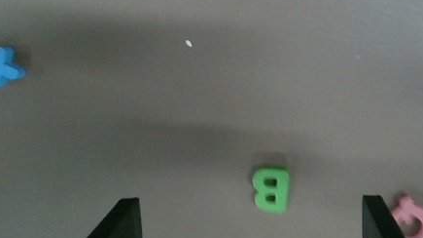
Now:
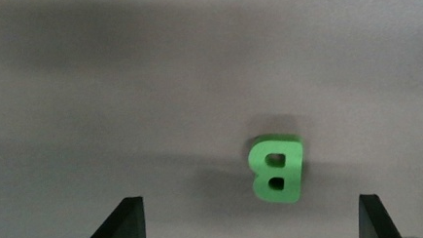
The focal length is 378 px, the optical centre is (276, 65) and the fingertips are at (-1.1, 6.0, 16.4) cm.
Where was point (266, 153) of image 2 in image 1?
[265, 177]
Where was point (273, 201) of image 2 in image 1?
[268, 211]
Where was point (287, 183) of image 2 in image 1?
[277, 199]
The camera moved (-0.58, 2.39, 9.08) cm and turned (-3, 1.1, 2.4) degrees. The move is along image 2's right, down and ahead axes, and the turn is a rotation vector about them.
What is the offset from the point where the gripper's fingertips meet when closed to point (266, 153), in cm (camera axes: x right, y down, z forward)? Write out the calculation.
Same point in image 1: (265, 177)
Lens distortion: small
Without the rotation = (265, 177) rotated by (3, -1.1, -2.4) degrees = (262, 156)
Disparity in x = 262 − 266 = -4 px, too small to triangulate
Depth ≈ 17.4 cm
Right of the camera = (x − centre x) × depth ÷ focal length = (266 − 276) × 17.4 ÷ 378 = -0.5 cm
Down from the camera = (y − centre y) × depth ÷ focal length = (153 − 65) × 17.4 ÷ 378 = 4.1 cm
From the fingertips = (right, down, depth) − fingertips = (-0.5, 4.1, 17.4) − (-1.1, 6.0, 16.4) = (0.6, -1.9, 1.0) cm
Between the fingers? maybe
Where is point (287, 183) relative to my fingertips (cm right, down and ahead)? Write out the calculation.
Same point in image 1: (277, 199)
Lens distortion: small
Without the rotation = (277, 199) rotated by (3, -1.1, -2.4) degrees = (275, 177)
Disparity in x = 275 − 287 = -12 px
Pixels from centre = 275 − 276 = -1 px
Depth = (focal length × move right − pixels from centre × move ahead) ÷ disparity = (378 × (-0.58) − (-1) × 9.08) ÷ (-12) = (-219.24 − (-9.08)) ÷ (-12) = -210.16 ÷ (-12) = 17.5 cm
Right of the camera = (x − centre x) × depth ÷ focal length = (287 − 276) × 17.5 ÷ 378 = 0.5 cm
Down from the camera = (y − centre y) × depth ÷ focal length = (183 − 65) × 17.5 ÷ 378 = 5.5 cm
From the fingertips = (right, down, depth) − fingertips = (0.5, 5.5, 17.5) − (-1.1, 6.0, 16.4) = (1.6, -0.5, 1.1) cm
Between the fingers? maybe
